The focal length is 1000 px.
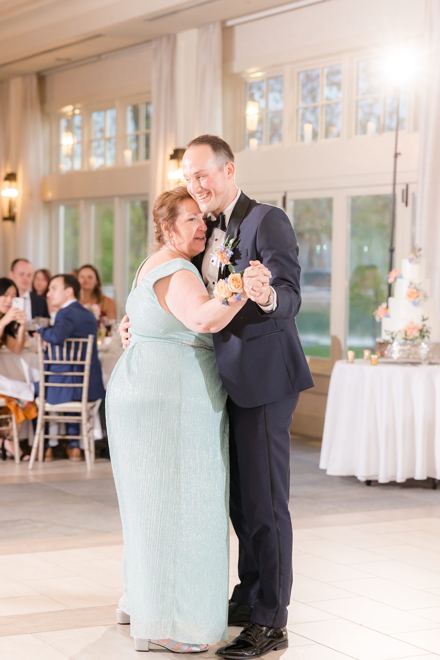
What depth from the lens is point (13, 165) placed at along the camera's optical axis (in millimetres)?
13859

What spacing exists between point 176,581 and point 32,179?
10864 millimetres

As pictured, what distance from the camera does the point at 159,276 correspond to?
3.34 meters

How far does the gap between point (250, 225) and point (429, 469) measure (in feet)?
13.2

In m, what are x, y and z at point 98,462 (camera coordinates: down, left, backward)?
(1.04, 0.96, -7.85)

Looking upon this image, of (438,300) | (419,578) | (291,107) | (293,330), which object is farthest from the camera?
(291,107)

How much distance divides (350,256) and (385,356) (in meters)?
2.13

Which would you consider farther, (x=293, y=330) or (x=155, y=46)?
(x=155, y=46)

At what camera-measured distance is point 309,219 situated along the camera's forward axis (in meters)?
9.64

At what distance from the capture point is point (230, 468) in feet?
11.8

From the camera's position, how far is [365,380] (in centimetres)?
681

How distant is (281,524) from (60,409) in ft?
13.8

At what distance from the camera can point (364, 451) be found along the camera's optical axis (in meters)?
6.78

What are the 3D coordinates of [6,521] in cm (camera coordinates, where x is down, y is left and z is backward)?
(109, 121, -563)

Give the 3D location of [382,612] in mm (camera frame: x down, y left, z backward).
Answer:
(1142, -658, -4017)

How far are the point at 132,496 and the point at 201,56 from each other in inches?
302

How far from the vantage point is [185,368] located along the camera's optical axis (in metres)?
3.41

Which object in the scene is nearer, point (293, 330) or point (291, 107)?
point (293, 330)

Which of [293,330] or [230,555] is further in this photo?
[230,555]

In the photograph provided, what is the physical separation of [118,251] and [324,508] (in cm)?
693

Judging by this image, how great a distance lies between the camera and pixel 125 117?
1224cm

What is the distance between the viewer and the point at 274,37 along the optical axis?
971 cm

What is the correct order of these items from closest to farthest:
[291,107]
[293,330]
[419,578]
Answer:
[293,330], [419,578], [291,107]
